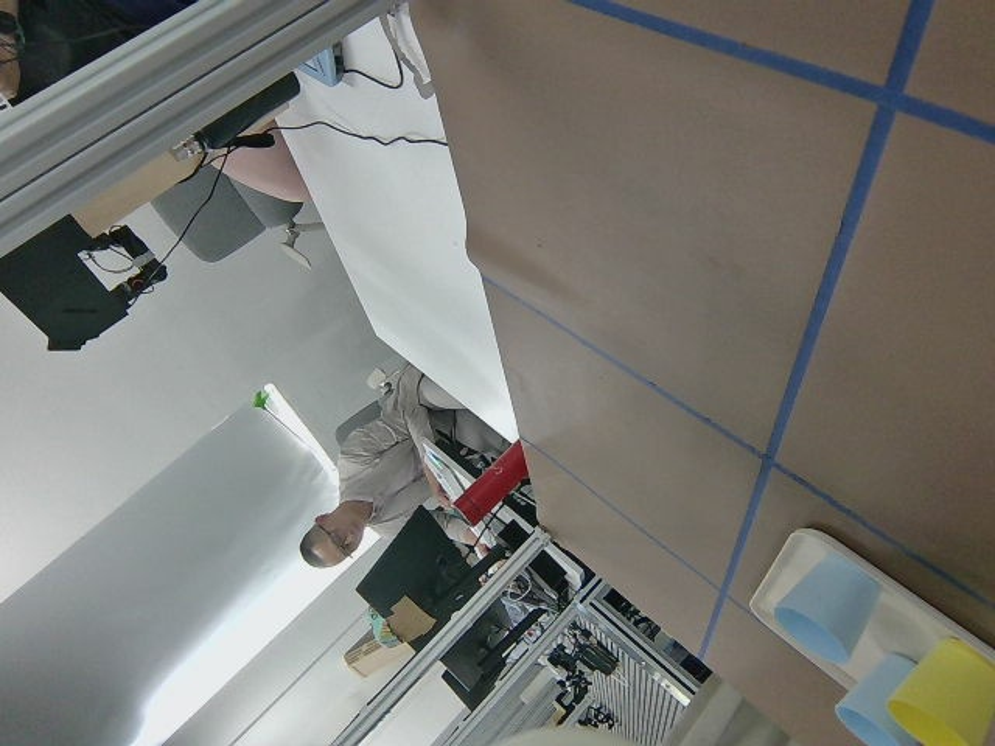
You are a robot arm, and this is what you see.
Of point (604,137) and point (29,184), point (604,137) is lower.
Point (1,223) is 36cm above the table.
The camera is 35cm above the table.
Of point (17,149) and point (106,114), point (17,149) is higher.
